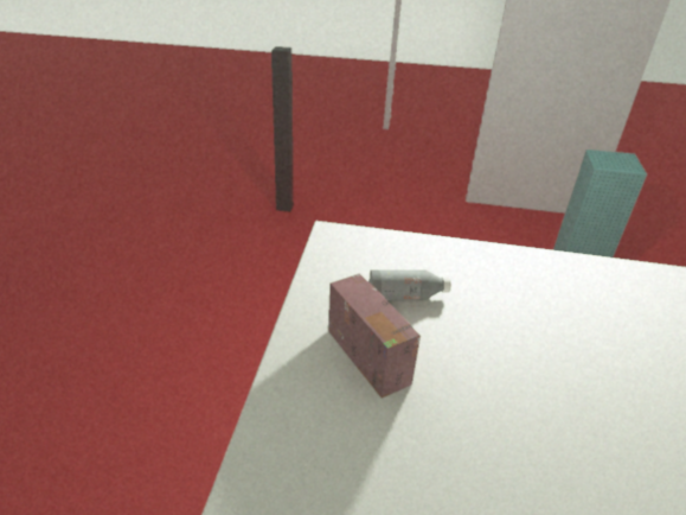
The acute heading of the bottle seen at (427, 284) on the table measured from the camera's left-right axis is 4 degrees.
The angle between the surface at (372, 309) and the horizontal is 0 degrees.
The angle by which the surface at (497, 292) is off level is 0 degrees.
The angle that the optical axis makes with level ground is 36 degrees.
